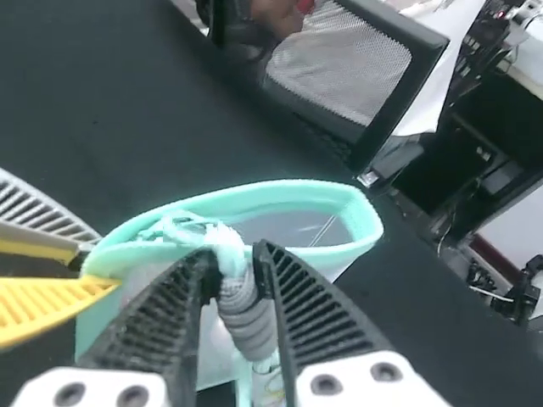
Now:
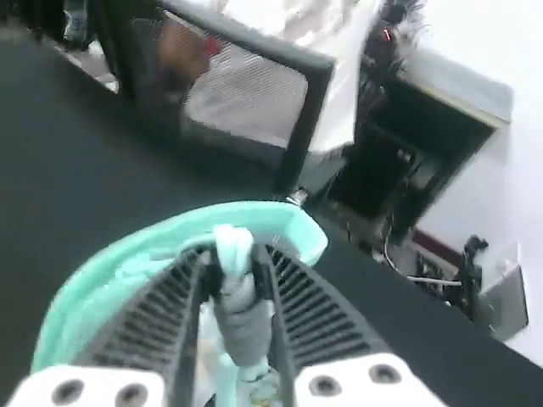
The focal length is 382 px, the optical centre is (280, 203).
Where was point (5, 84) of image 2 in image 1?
[107, 12]
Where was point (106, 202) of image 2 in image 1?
[185, 146]
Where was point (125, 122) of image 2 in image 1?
[213, 70]
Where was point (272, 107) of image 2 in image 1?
[364, 79]
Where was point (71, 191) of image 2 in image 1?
[155, 129]
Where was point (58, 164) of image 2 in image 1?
[146, 101]
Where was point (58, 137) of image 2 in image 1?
[149, 74]
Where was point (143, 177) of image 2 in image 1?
[223, 129]
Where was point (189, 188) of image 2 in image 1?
[264, 148]
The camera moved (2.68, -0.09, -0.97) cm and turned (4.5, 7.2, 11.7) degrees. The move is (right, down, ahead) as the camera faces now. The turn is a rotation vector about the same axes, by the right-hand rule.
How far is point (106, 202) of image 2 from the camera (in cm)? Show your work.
Match in image 1: (185, 146)
Lens distortion: small
Without the rotation = (185, 146) rotated by (-4.5, -7.2, -11.7) degrees = (126, 201)
Disparity in x = 126 - 106 = 20 px
Pixels from centre = 126 - 280 = -154 px
Depth = (focal length * move right - pixels from centre * move ahead) / disparity = (382 * 2.68 - (-154) * (-0.97)) / 20 = (1023.76 - 149.38) / 20 = 874.38 / 20 = 43.7 cm
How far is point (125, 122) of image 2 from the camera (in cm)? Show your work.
Match in image 1: (213, 70)
Lens distortion: small
Without the rotation = (213, 70) rotated by (-4.5, -7.2, -11.7) degrees = (141, 120)
Disparity in x = 141 - 125 = 16 px
Pixels from centre = 141 - 280 = -139 px
Depth = (focal length * move right - pixels from centre * move ahead) / disparity = (382 * 2.68 - (-139) * (-0.97)) / 16 = (1023.76 - 134.83) / 16 = 888.93 / 16 = 55.6 cm
